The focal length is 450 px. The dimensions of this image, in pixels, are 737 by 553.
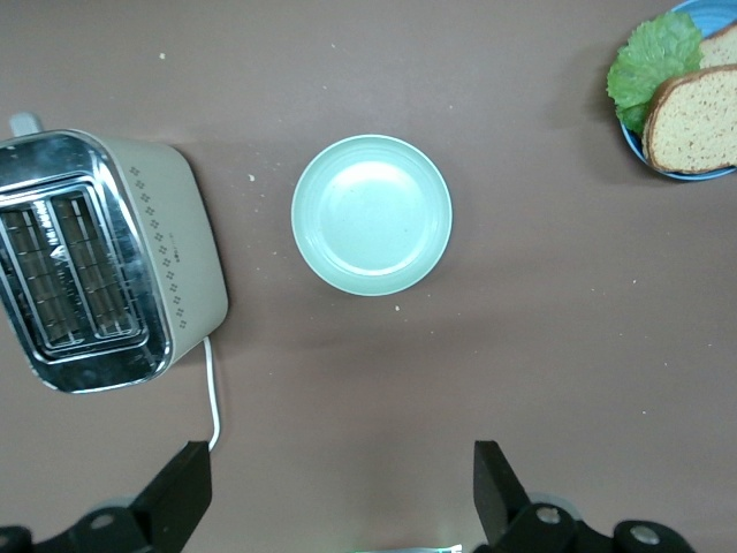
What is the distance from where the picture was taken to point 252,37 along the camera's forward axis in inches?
21.05

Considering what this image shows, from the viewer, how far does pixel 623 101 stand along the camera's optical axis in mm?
485

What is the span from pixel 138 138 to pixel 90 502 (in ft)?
1.853

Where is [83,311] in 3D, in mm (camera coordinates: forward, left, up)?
(430, 281, -29)

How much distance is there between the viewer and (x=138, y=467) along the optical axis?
67.7cm

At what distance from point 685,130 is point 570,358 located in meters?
0.308

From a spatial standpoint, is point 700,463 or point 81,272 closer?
point 81,272

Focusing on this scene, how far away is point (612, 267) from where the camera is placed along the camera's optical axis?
1.903 ft

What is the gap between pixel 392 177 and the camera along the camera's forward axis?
1.834 feet

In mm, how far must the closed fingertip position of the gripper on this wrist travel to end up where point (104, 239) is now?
356

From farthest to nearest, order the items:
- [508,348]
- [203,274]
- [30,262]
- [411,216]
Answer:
[508,348] → [411,216] → [203,274] → [30,262]

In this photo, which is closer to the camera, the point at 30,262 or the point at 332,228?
the point at 30,262

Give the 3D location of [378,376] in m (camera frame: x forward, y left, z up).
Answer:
(0.628, -0.008, -0.133)

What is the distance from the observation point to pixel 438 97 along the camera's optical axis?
541mm

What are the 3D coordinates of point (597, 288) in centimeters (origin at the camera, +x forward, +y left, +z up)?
(58.7, -29.7, -0.9)

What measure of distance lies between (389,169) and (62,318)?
389 millimetres

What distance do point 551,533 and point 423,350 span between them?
0.522 metres

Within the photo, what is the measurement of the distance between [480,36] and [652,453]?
24.27 inches

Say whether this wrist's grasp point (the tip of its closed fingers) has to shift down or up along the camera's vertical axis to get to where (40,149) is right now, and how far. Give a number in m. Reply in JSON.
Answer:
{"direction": "up", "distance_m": 0.179}

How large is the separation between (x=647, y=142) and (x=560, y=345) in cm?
27.2

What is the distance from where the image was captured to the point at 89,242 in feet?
1.421

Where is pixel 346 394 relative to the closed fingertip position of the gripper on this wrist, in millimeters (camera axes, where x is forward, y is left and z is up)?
(472, 27, -99)

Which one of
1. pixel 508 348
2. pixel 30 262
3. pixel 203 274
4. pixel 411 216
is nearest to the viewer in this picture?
pixel 30 262

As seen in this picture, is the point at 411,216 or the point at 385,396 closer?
the point at 411,216

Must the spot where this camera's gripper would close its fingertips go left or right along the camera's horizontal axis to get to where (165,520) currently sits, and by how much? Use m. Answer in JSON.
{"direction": "left", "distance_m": 0.045}

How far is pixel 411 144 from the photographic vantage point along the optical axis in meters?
0.555

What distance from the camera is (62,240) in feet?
1.358
